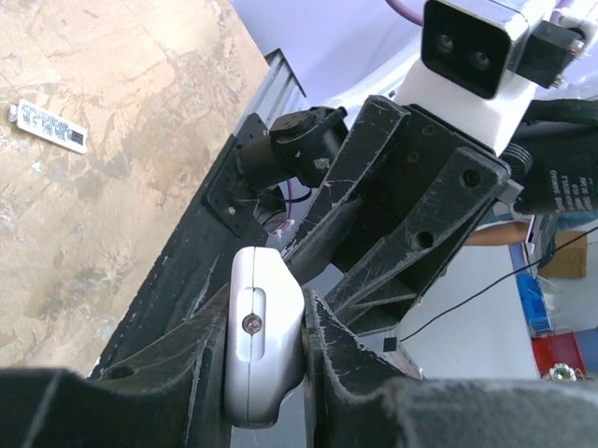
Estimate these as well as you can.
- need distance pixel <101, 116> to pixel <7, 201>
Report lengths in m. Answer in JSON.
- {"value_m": 0.120}
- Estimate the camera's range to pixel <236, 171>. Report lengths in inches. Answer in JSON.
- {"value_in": 19.6}
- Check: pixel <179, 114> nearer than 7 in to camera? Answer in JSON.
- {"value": false}
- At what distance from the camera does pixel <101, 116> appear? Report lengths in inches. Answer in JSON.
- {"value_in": 14.0}
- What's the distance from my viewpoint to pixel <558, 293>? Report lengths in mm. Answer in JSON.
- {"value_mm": 2689}
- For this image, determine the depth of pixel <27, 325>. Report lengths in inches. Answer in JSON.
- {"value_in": 10.3}
